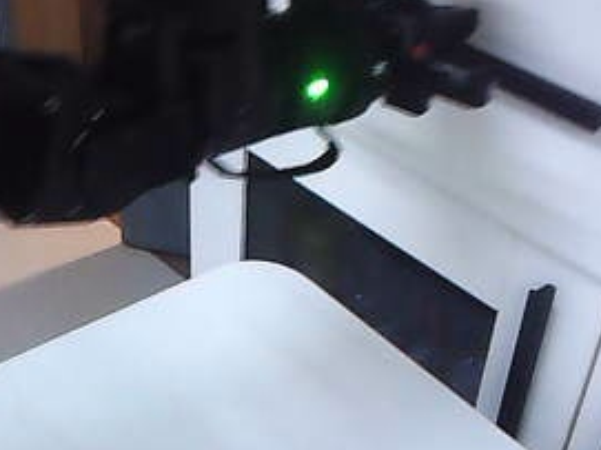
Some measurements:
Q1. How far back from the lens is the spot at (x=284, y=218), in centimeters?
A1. roughly 80.9 centimeters

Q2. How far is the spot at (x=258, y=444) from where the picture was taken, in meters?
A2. roughly 0.620 meters

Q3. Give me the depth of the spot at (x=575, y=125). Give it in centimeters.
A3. roughly 56.6 centimeters

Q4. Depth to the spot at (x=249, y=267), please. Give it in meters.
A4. roughly 0.765 meters

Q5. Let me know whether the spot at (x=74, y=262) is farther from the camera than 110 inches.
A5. nope

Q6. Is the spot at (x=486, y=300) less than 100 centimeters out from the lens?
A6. yep

